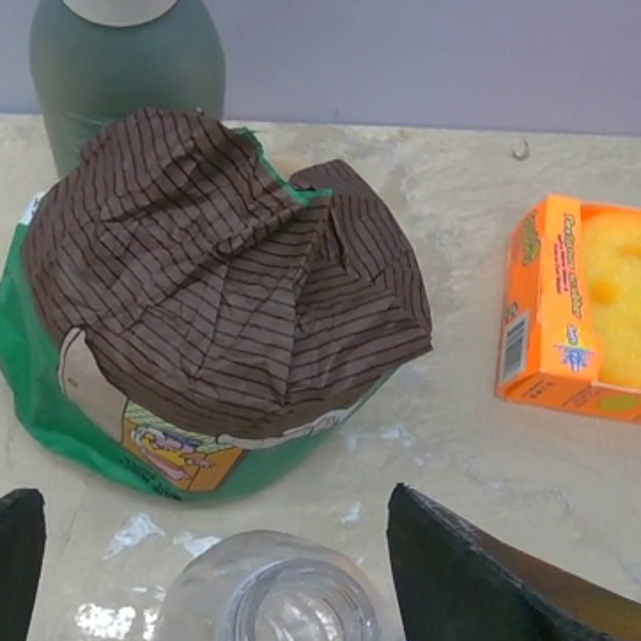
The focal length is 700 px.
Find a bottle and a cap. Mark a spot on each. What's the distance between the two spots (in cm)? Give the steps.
Bottle: pixel (117, 50), depth ≈ 26.7 cm
Cap: pixel (117, 11), depth ≈ 25.4 cm
Difference in the image plane ≈ 0.8 cm
Depth difference = 26.7 − 25.4 = 1.3 cm
Total distance = √(difference in the image plane² + depth difference²) = √(0.8² + 1.3²) = 1.5 cm
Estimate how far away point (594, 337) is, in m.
0.337
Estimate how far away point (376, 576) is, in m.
0.337
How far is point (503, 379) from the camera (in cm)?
36.4
